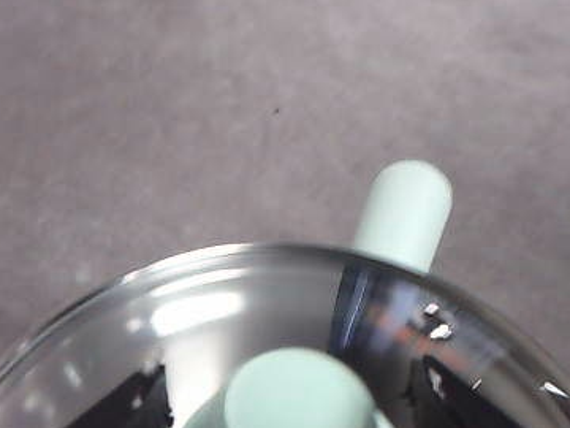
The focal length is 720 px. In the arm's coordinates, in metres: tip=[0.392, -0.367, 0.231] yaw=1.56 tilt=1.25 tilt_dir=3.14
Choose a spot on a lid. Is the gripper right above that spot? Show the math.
Lid: pixel (203, 311)
Spot straight below the gripper: (297, 410)
Error right in the picture ≈ -0.028 m
Error up in the picture ≈ 0.063 m
Picture right, in the arm's axes = (cos(yaw), sin(yaw)) = (cos(1.56), sin(1.56)) = (0.011, 1.000)
Picture up, in the arm's axes = (-sin(yaw), cos(yaw)) = (-1.000, 0.011)
Move = error right * picture right + error up * picture up = -0.028 * (0.011, 1.000) + 0.063 * (-1.000, 0.011) = (-0.063, -0.027) m
Target = tip + move = (0.392, -0.367) + (-0.063, -0.027) = (0.329, -0.394) m
Length of the move = sqrt((-0.063)^2 + (-0.027)^2) = 0.069 m
Lined up (within 0.02 m)? 0.069 >= 0.02, so no
